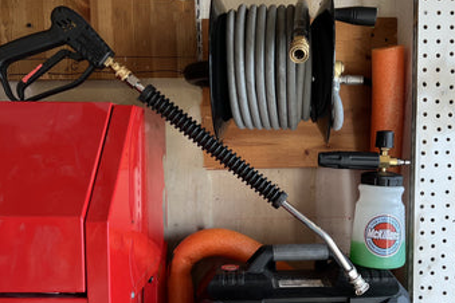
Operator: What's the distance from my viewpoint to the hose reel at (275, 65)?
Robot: Maybe 0.994 metres.
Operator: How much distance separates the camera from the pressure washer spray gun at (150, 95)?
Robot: I'd say 0.988 metres.
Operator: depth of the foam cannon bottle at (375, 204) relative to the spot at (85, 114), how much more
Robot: The foam cannon bottle at (375, 204) is farther by 0.164 metres.
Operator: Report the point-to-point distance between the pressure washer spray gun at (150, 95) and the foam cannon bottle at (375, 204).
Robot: 0.418 metres
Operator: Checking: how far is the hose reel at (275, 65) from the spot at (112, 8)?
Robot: My estimate is 0.356 metres.
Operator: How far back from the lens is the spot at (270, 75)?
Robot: Estimated at 0.991 metres.
